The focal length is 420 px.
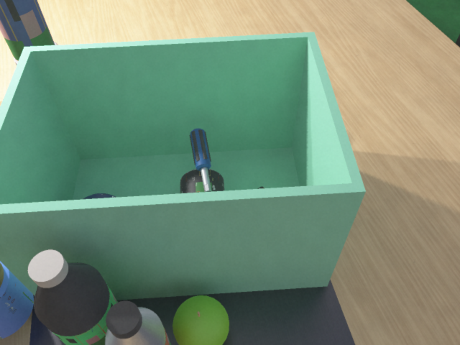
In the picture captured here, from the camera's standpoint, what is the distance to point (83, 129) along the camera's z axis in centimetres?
65.3

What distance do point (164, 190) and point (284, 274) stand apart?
0.243m

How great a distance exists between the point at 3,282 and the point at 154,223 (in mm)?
217

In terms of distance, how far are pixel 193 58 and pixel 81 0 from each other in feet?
2.077

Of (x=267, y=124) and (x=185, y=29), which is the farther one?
(x=185, y=29)

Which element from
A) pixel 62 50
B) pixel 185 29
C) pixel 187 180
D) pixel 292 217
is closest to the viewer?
pixel 292 217

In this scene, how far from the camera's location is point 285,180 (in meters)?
0.675

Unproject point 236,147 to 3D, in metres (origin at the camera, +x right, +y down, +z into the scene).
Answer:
(0.010, -0.042, 0.709)

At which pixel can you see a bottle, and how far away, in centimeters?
(70, 299), 38.1 centimeters

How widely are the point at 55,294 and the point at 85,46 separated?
322 millimetres

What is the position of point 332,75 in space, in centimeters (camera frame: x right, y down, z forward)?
(20.6, -19.4, 84.1)

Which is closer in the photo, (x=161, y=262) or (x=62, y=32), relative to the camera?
(x=161, y=262)

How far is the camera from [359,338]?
0.526 meters

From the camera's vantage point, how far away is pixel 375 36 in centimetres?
92.1

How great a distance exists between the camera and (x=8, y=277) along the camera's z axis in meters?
0.494

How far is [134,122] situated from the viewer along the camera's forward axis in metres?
0.649

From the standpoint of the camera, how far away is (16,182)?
0.482 meters

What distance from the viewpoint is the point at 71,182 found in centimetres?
65.8
